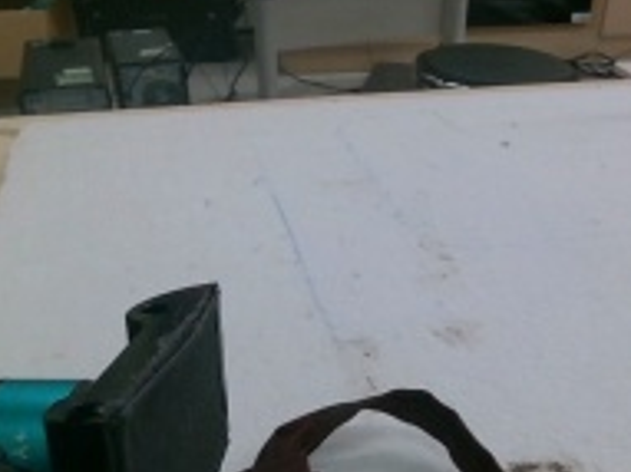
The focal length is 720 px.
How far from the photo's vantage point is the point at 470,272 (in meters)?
0.298

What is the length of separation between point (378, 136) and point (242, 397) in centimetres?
23.5

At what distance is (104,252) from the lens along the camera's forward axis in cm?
31.7

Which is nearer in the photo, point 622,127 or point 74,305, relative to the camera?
point 74,305

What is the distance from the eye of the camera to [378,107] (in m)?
0.477

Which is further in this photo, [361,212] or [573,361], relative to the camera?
[361,212]

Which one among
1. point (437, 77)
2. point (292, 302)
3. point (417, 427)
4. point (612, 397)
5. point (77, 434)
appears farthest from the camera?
point (437, 77)

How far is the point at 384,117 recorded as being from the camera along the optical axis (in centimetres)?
46.0

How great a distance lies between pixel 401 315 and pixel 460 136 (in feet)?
0.624

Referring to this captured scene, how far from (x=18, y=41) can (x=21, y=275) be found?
228.6 cm

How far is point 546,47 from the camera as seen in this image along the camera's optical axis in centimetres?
283.9

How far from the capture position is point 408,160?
0.401m

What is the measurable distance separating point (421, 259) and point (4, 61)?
236.5cm

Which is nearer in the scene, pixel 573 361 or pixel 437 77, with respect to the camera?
pixel 573 361

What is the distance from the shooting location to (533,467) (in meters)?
0.201

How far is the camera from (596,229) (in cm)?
32.9

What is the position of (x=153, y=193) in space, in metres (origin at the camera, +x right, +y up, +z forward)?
(-0.079, 0.020, 0.367)

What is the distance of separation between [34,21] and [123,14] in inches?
12.34

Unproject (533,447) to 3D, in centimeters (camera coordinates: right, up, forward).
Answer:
(6.6, -6.4, 20.8)

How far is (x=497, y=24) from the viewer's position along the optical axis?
2766 millimetres

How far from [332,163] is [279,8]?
1629 mm

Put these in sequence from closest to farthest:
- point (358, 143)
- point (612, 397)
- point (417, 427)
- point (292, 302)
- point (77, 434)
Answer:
1. point (77, 434)
2. point (417, 427)
3. point (612, 397)
4. point (292, 302)
5. point (358, 143)

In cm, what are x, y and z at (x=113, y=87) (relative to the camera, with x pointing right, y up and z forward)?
(-43.3, 31.9, 163.6)
